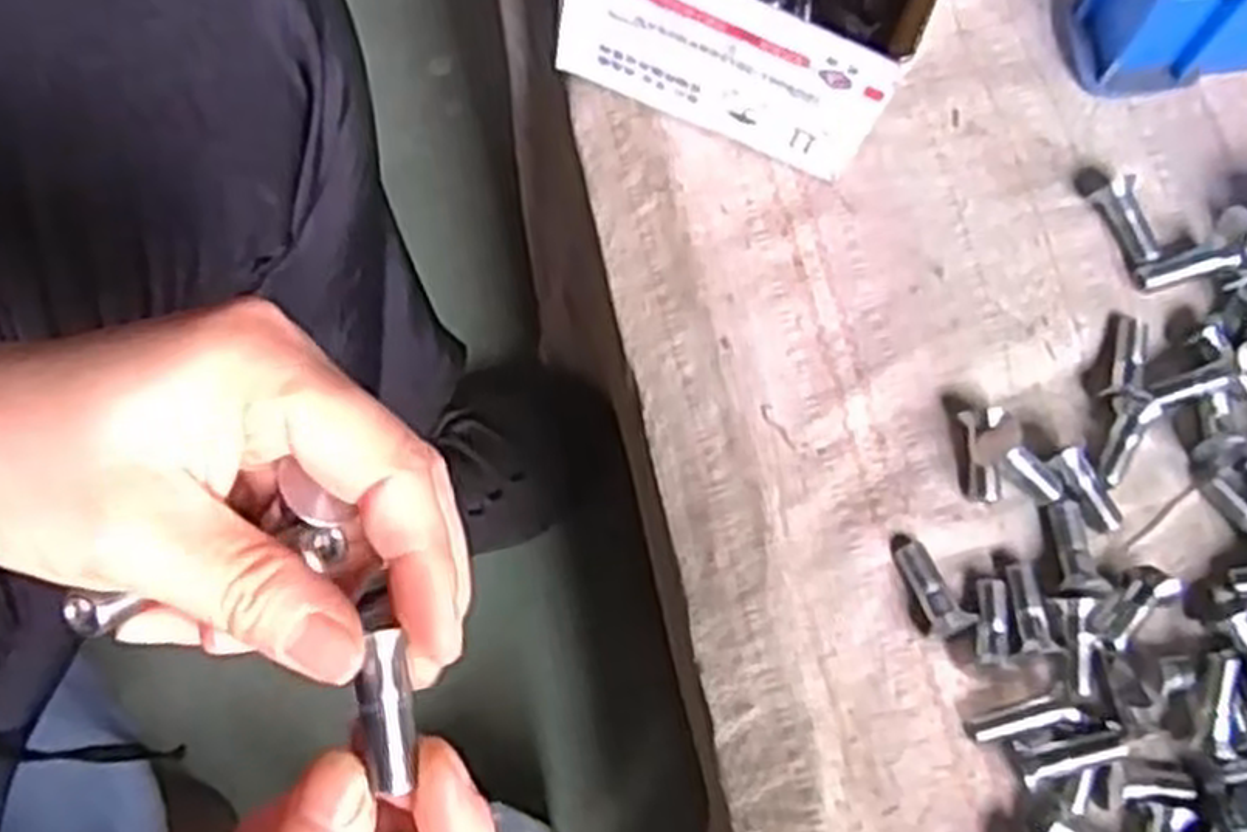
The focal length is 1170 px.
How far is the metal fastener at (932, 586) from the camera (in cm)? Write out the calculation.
Edges: (892, 537), (966, 635)
Actual size: about 4.4 cm
Size in the image = sqrt((966 - 892)^2 + (635 - 537)^2) = 123 px
Depth = focal length * actual size / size in the image = 1170 * 4.4 / 123 = 41.9 cm
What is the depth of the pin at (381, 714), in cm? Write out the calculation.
Edges: (380, 627), (390, 801)
Actual size: about 3.6 cm
Size in the image = sqrt((390 - 380)^2 + (801 - 627)^2) = 174 px
Depth = focal length * actual size / size in the image = 1170 * 3.6 / 174 = 24.2 cm
